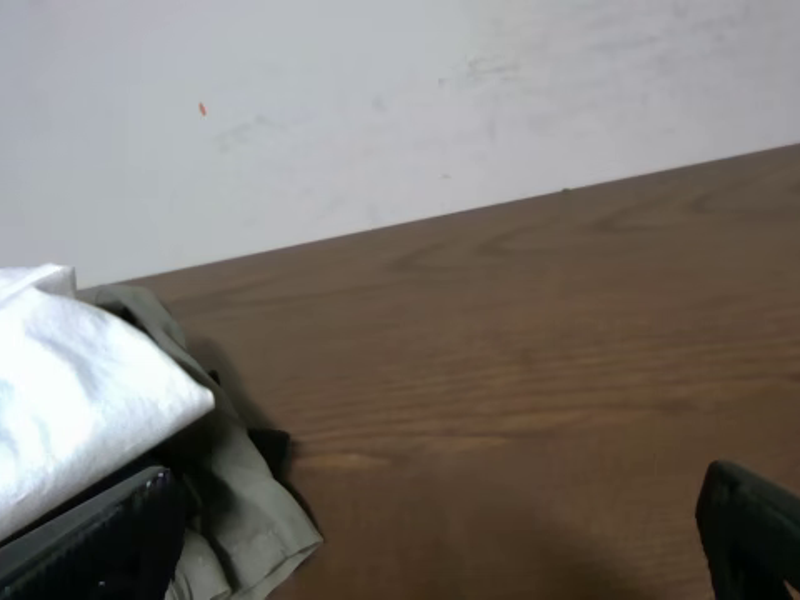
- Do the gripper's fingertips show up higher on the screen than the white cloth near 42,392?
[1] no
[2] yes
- 1
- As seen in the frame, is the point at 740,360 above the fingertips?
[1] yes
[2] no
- 1
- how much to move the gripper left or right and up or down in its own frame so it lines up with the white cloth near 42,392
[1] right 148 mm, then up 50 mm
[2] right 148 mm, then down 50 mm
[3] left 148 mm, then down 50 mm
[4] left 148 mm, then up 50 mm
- 3
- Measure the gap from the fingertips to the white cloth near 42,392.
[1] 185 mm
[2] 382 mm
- 1
